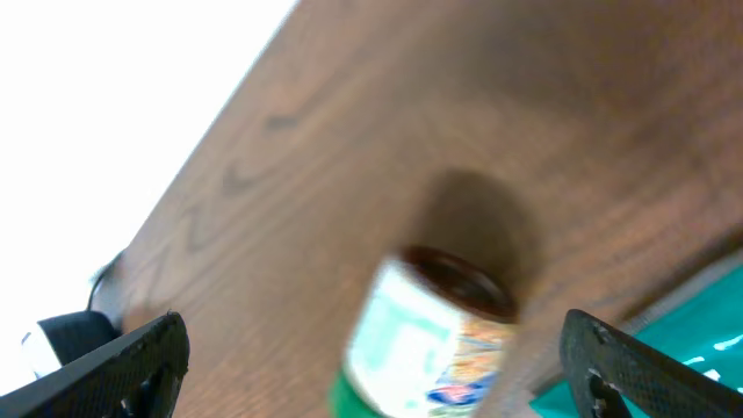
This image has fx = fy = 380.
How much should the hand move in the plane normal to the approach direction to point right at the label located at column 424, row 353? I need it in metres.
right by 0.023 m and down by 0.046 m
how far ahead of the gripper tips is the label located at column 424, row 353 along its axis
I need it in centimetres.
4.2 cm
